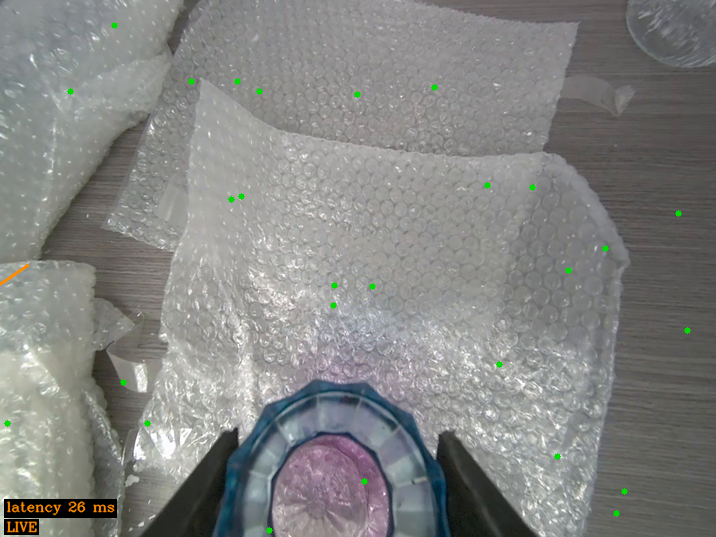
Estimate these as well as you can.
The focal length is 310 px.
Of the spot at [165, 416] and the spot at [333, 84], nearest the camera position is the spot at [165, 416].
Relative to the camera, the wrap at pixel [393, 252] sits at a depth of 228 millimetres.
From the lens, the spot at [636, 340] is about 218 millimetres away.
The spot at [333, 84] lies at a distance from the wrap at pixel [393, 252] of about 139 millimetres.
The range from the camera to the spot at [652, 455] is 208 millimetres.
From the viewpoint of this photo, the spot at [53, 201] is 216 millimetres away.
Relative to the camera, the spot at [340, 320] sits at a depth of 222 millimetres.
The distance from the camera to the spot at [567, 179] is 233 millimetres.
